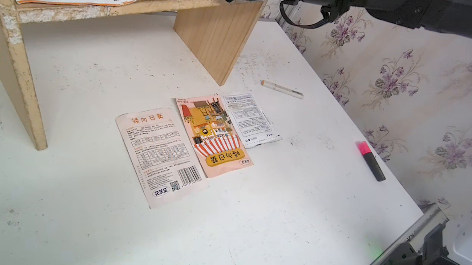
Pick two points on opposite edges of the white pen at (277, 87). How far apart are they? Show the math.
Physical size ≈ 13.0 cm
Edge pixels: (260, 81), (303, 96)
Apparent size = √((303 - 260)² + (96 - 81)²) = 46 px
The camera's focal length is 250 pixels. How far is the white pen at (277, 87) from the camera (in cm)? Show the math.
Depth = focal length × physical size / apparent size = 250 × 13.0 / 46 = 70.7 cm
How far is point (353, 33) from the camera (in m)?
0.790
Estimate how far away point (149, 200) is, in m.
0.401
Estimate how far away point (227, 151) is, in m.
0.510
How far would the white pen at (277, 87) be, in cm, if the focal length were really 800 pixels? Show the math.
Depth = focal length × physical size / apparent size = 800 × 13.0 / 46 = 226.1 cm
